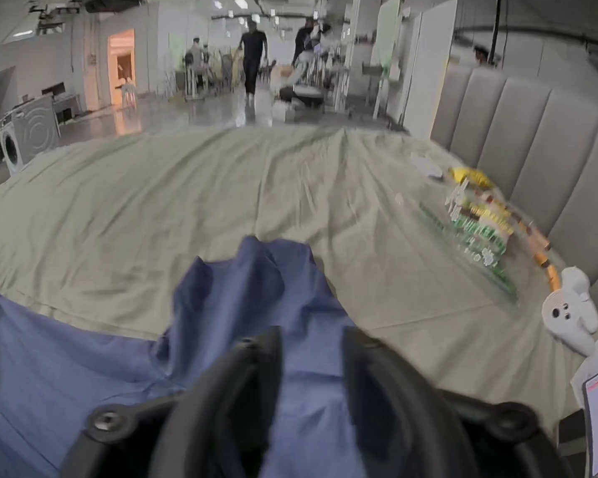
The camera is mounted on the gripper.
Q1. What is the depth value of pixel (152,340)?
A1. Estimated at 7.6 inches.

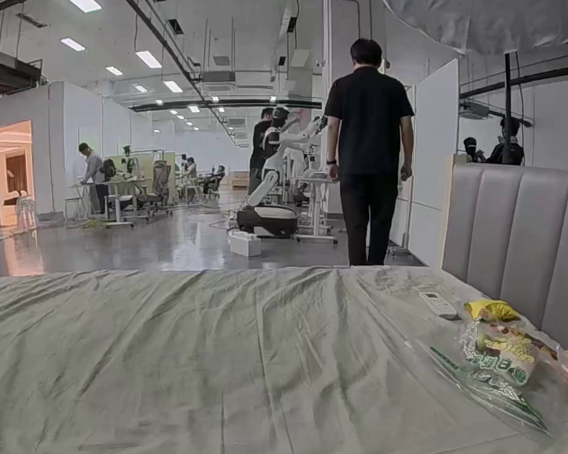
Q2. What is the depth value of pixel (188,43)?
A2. Estimated at 289.3 inches.

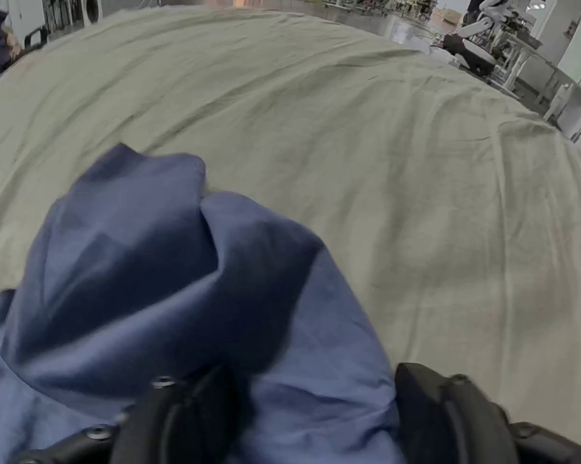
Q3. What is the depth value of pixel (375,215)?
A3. Estimated at 5.8 inches.

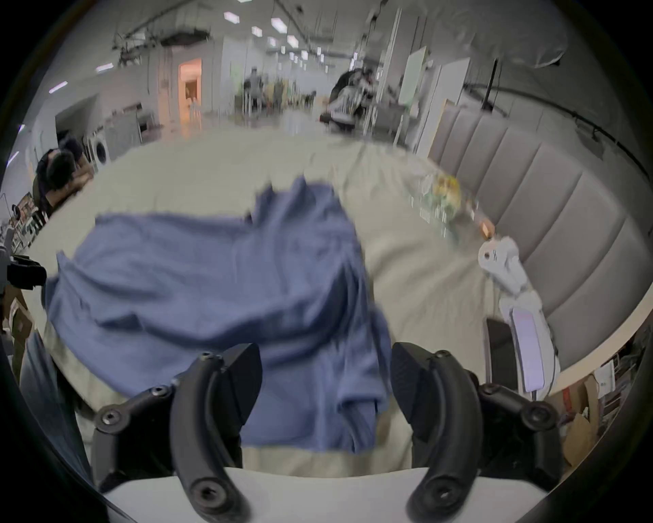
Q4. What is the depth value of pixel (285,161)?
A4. Estimated at 20.6 inches.

